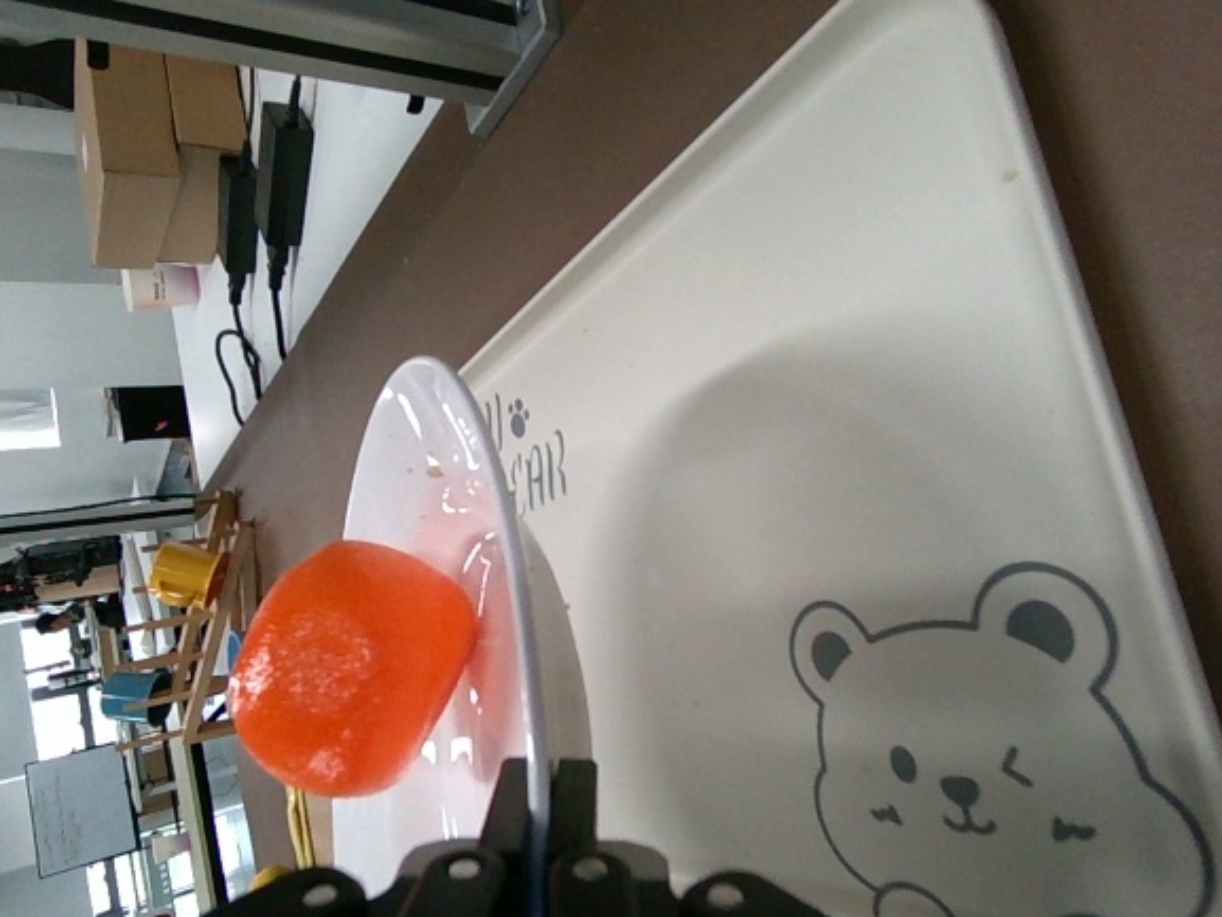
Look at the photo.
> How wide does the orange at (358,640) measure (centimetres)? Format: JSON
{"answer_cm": 5.2}
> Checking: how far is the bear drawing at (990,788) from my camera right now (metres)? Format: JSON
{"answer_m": 0.219}
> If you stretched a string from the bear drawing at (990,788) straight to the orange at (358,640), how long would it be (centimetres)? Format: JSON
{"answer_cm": 17.0}
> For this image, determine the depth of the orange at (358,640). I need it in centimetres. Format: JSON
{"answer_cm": 19.7}
